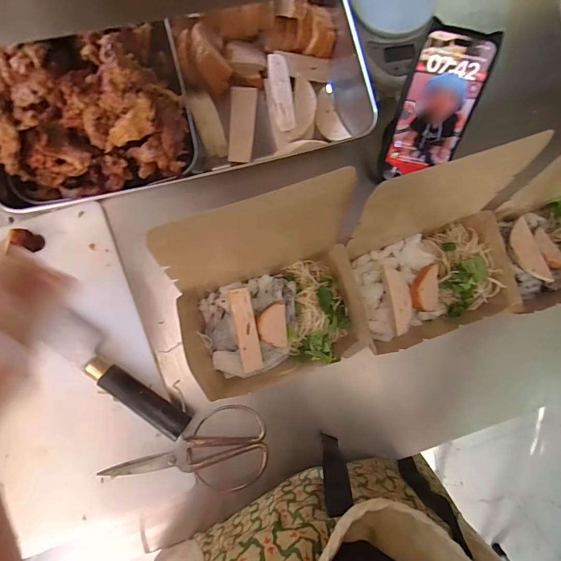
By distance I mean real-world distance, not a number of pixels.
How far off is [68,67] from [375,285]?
1.247ft

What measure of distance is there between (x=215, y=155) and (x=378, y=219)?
21.2cm

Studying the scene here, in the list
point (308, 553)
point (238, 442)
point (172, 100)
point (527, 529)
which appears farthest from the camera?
point (527, 529)

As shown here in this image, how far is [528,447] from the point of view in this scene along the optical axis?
1.290 m

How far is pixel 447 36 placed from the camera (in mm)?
380

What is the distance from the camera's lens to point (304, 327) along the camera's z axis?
438 millimetres

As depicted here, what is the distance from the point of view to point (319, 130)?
47.8 centimetres

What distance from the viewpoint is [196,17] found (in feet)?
1.426

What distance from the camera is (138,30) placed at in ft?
1.255

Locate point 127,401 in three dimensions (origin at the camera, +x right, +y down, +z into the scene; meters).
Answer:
(-0.171, 0.136, 0.422)

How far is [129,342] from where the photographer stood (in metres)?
0.440

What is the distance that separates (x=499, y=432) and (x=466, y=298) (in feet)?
3.618

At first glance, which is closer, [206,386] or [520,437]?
[206,386]

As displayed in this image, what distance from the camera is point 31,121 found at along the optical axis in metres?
0.349

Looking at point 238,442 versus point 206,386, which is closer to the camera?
point 206,386

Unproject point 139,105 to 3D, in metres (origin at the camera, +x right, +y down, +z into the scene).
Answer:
(-0.128, -0.160, 0.348)

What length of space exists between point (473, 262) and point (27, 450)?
1.833 feet

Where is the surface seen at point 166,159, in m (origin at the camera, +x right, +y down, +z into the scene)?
(-0.114, -0.121, 0.380)

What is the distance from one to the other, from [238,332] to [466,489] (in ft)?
4.186

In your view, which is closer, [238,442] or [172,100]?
[172,100]

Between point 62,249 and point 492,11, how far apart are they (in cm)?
66.4

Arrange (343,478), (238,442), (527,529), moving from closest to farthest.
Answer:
1. (343,478)
2. (238,442)
3. (527,529)

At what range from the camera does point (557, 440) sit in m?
1.248
